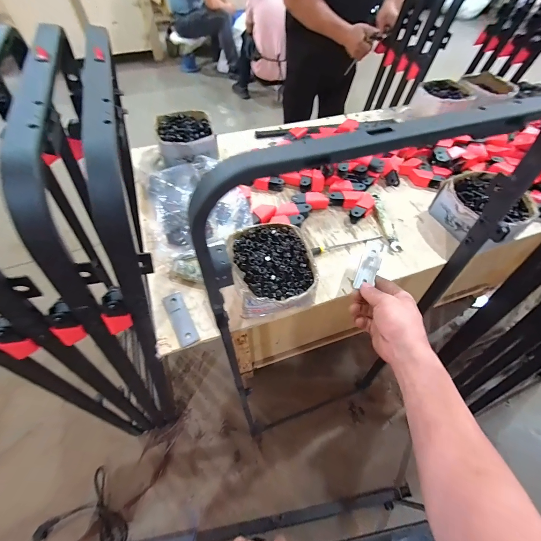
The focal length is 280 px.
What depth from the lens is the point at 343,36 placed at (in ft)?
3.16

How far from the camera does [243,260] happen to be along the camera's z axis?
46.2cm

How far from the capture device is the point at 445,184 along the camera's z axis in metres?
0.61

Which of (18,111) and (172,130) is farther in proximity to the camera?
(172,130)

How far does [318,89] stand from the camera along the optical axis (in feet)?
4.47

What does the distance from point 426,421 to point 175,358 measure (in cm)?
105.0

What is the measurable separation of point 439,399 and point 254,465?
914 millimetres

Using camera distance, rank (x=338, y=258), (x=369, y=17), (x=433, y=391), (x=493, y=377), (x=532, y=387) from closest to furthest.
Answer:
(x=433, y=391), (x=338, y=258), (x=493, y=377), (x=369, y=17), (x=532, y=387)

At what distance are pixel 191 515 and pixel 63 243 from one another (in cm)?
104.6

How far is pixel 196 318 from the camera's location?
50.2 centimetres

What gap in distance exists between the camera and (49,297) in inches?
13.79

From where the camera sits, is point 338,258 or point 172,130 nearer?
point 338,258

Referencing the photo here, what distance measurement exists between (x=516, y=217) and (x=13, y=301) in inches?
32.73

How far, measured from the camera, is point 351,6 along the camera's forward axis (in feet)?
3.18

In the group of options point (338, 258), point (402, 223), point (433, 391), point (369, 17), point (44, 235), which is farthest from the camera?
point (369, 17)

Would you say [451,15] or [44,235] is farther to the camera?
[451,15]

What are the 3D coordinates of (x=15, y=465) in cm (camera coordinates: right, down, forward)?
(-90.3, 68.9, 99.2)

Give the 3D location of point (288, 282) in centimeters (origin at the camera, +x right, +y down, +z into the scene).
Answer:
(3.0, 2.1, 46.5)

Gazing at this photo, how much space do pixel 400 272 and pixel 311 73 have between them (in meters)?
1.16

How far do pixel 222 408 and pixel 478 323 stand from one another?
942mm

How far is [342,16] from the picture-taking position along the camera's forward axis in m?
0.97

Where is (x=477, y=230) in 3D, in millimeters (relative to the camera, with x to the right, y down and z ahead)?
(364, -70, 492)

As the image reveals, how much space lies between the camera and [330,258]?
58.1 centimetres
